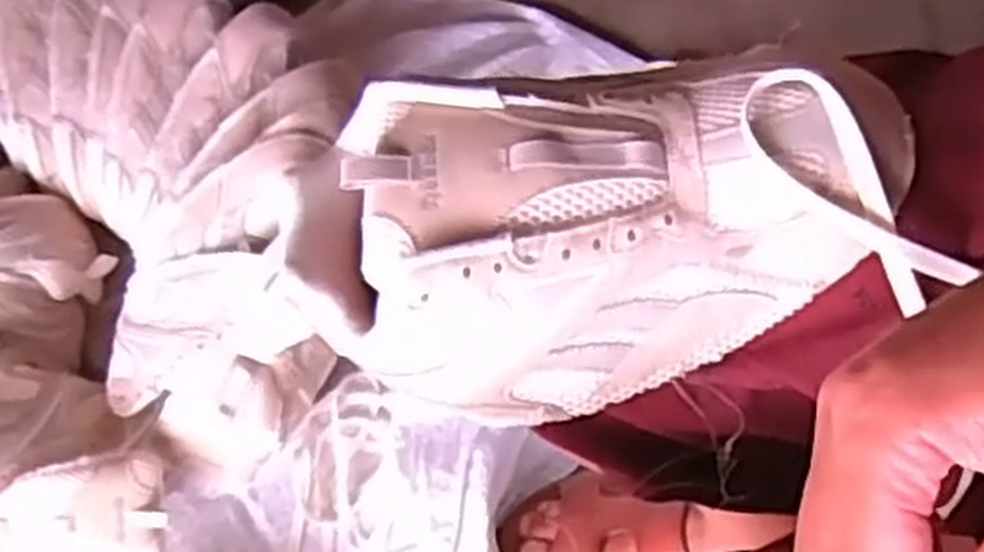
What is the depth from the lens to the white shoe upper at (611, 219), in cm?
42.4
